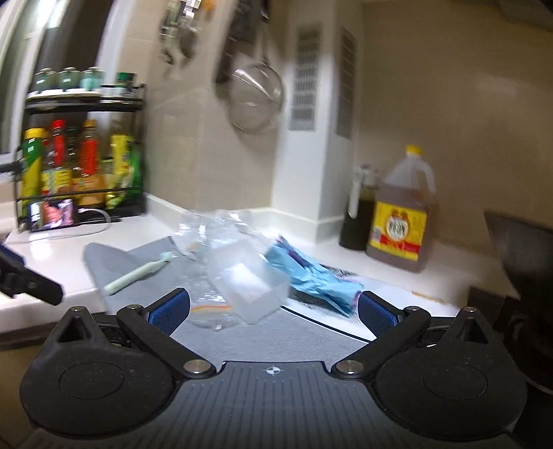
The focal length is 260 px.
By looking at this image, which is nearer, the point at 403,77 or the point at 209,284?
the point at 209,284

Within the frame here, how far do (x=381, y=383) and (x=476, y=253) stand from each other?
0.60 meters

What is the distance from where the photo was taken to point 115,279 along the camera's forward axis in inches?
11.30

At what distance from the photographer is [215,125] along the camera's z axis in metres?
0.51

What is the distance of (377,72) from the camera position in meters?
0.56

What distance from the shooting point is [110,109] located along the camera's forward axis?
66.0cm

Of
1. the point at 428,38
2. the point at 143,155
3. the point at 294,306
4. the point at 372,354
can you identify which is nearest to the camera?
the point at 372,354

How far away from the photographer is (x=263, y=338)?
25.0cm

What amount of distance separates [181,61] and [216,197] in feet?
1.26

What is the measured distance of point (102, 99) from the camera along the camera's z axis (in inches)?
22.56

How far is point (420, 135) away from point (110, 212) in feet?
2.79

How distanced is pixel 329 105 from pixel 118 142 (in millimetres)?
568

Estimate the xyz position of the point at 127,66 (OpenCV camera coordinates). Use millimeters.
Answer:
(-546, -610, 697)

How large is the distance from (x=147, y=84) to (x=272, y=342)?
2.953 ft

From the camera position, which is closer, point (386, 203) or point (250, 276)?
point (250, 276)

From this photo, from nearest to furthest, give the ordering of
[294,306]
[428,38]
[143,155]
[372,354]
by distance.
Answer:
[372,354]
[294,306]
[428,38]
[143,155]

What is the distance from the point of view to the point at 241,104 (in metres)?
0.51

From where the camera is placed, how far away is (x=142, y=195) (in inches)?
27.52

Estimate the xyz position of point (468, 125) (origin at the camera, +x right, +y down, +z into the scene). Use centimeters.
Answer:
(44.9, -24.4, 43.4)

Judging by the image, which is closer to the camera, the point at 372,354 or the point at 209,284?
the point at 372,354

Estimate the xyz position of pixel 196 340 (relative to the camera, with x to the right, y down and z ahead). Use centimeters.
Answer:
(-7.7, 10.7, 22.8)

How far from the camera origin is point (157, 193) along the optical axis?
27.12 inches

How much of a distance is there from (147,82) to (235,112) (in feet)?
1.59
